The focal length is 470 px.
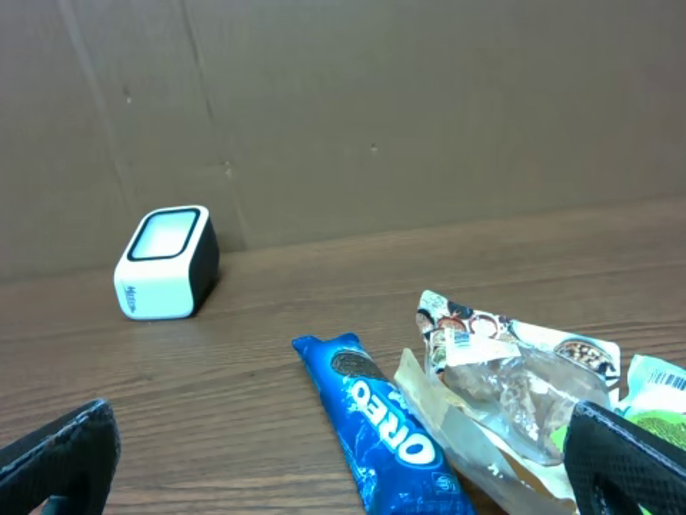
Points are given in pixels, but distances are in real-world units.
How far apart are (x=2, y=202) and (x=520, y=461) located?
2.331 feet

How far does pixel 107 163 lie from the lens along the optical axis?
0.607 m

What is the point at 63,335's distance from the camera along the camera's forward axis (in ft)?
1.681

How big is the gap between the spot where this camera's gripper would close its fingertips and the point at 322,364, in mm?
263

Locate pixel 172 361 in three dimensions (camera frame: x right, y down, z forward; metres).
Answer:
(-0.162, 0.098, 0.439)

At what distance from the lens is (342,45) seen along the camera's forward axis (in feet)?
1.765

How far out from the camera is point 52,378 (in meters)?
0.442

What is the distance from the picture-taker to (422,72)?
1.803 ft

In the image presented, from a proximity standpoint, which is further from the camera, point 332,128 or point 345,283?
point 332,128

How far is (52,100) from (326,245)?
1.285 feet

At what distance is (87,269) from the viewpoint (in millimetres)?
674

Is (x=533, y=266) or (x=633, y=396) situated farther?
(x=533, y=266)

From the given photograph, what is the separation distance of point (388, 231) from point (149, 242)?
0.995 feet

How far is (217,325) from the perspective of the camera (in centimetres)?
48.2

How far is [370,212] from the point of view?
626 millimetres

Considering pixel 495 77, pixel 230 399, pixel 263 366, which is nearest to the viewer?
pixel 230 399

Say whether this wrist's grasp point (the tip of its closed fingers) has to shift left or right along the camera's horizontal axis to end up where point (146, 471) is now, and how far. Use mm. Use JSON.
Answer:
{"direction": "left", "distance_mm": 137}

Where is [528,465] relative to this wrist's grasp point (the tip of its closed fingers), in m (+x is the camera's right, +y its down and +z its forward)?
(0.103, 0.080, 0.159)

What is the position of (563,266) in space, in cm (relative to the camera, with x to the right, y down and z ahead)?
(23.1, 1.0, 48.6)

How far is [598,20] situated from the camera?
0.522 m

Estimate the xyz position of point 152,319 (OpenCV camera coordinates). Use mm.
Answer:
(-212, 69, 511)

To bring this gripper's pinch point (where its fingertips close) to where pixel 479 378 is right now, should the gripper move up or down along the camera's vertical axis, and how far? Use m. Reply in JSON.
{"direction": "down", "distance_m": 0.045}

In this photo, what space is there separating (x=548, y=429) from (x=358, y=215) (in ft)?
1.302

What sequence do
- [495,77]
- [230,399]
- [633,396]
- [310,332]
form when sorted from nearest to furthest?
[633,396]
[230,399]
[310,332]
[495,77]

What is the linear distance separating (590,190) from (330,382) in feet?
1.521

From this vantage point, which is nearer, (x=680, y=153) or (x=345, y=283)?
(x=345, y=283)

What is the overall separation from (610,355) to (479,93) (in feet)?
1.146
